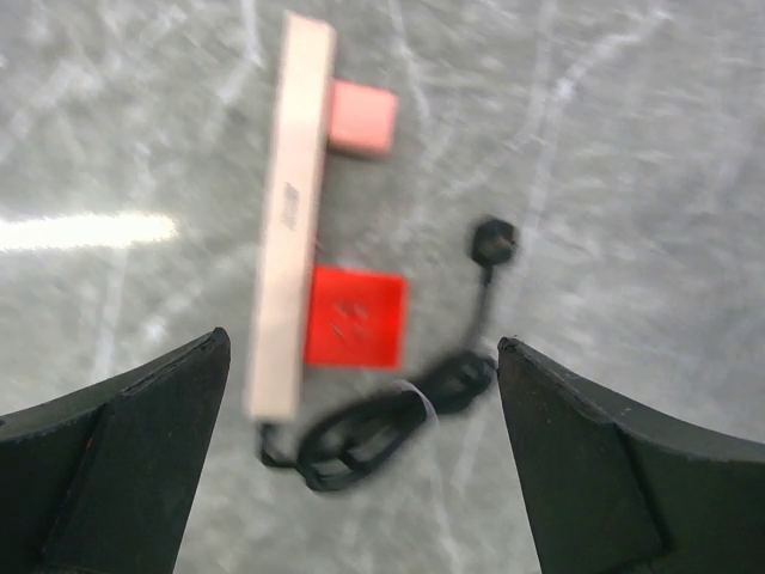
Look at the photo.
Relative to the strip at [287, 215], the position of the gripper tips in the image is lower.
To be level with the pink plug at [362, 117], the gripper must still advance 20 cm.
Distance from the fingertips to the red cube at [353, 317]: 13 cm.
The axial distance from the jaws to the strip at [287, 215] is 13 cm.
